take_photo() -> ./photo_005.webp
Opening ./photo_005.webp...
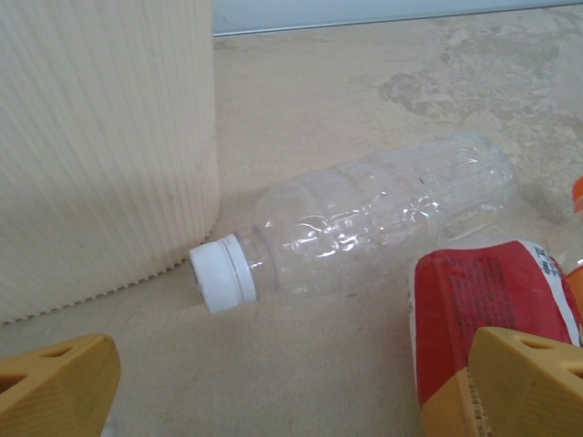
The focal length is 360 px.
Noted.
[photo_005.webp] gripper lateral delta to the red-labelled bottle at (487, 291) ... Right: 0.070 m
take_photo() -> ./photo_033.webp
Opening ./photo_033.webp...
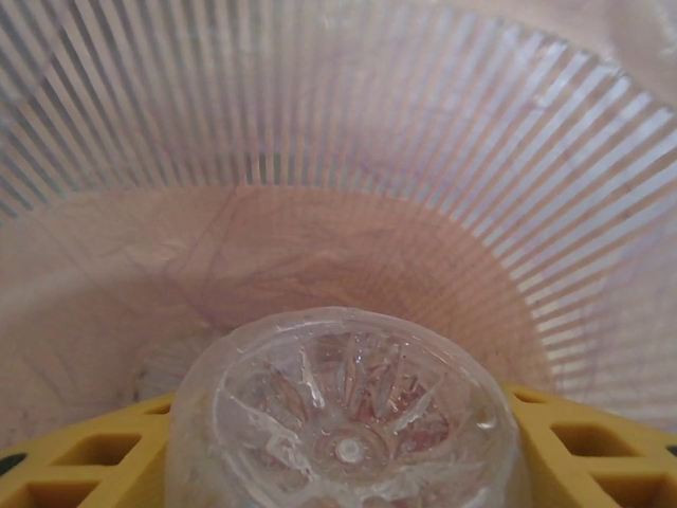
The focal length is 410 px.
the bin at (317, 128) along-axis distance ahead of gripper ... 0.069 m
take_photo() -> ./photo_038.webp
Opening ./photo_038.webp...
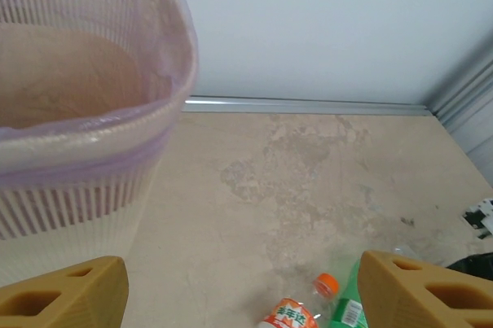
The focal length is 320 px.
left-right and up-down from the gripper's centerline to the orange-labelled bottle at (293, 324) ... Right: 0.061 m / down: 0.258 m
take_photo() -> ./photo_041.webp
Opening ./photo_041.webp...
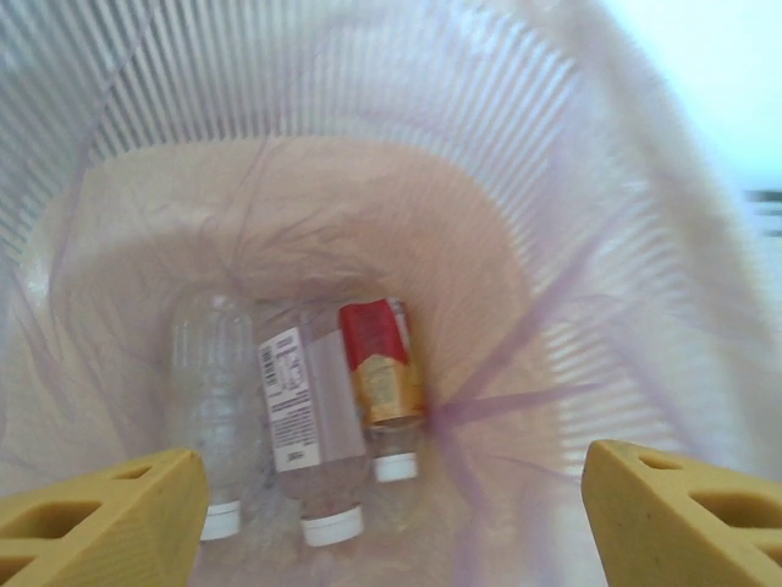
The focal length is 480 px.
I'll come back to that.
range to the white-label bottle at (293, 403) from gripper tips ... 0.256 m
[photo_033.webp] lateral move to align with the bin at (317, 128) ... Left: 0.007 m
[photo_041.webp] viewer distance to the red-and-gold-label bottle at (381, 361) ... 0.345 m
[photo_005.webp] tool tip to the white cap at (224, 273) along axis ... 0.050 m
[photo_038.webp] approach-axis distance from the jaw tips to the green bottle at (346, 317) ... 0.190 m
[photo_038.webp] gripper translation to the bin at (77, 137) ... Left: 0.067 m / up: 0.020 m / forward: 0.050 m
